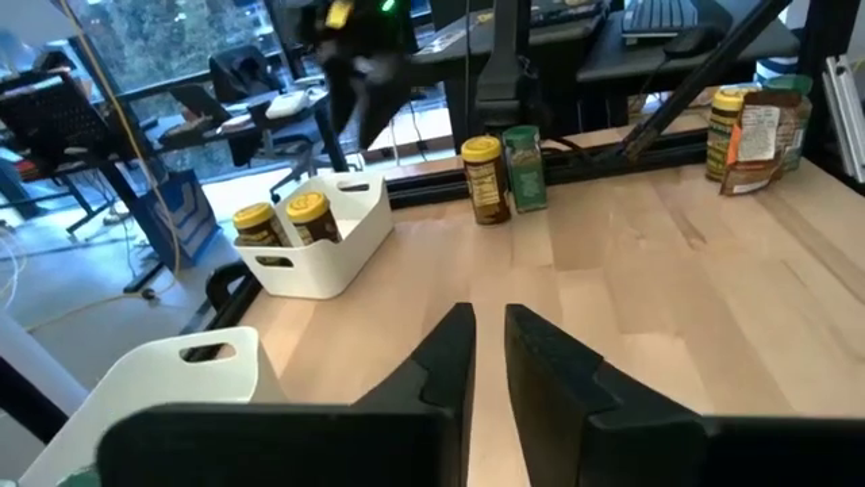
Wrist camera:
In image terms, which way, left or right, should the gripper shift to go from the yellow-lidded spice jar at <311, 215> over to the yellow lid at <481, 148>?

right

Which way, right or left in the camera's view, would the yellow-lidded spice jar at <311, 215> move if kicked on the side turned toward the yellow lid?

left

